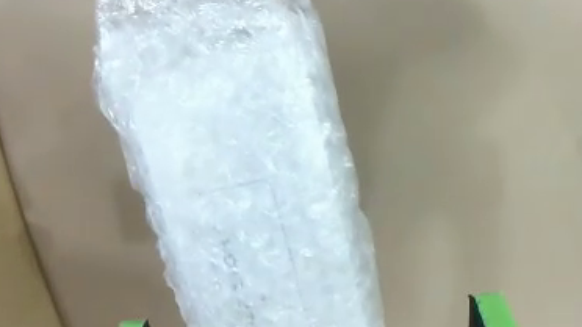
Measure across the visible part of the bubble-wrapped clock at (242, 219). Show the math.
Actual size: about 5.6 cm
Opposite edges: (157, 239), (357, 194)
Size in pixels = sqrt((357 - 157)^2 + (239 - 194)^2) = 205 px
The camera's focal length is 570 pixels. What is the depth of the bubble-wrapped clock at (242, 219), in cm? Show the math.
Distance from the camera = focal length * actual size / size in pixels = 570 * 5.6 / 205 = 15.6 cm
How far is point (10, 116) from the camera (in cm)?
22.1
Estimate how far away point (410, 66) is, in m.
0.213
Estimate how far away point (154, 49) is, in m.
0.135
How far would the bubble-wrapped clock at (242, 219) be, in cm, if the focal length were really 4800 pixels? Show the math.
Distance from the camera = focal length * actual size / size in pixels = 4800 * 5.6 / 205 = 131.1 cm
